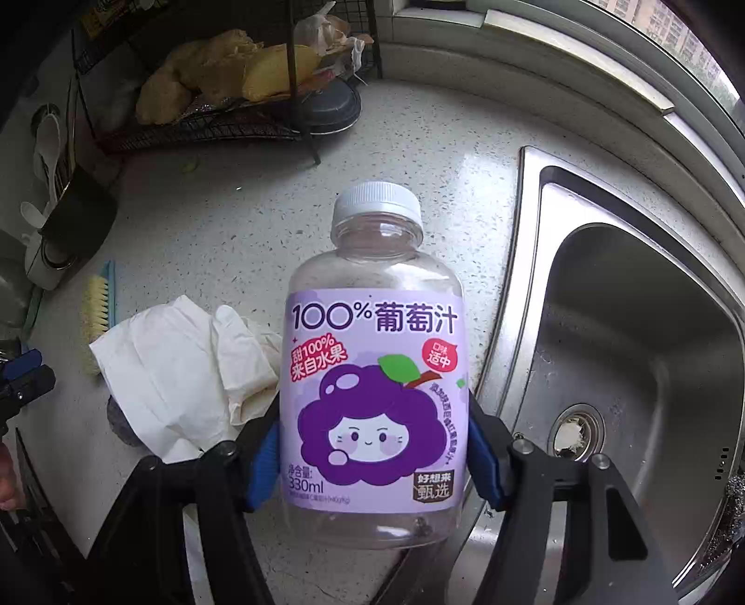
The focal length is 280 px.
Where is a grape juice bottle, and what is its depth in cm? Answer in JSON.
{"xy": [373, 408], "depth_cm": 7.7}
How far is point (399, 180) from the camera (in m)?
0.17
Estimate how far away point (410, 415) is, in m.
0.08
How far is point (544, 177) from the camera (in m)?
0.16
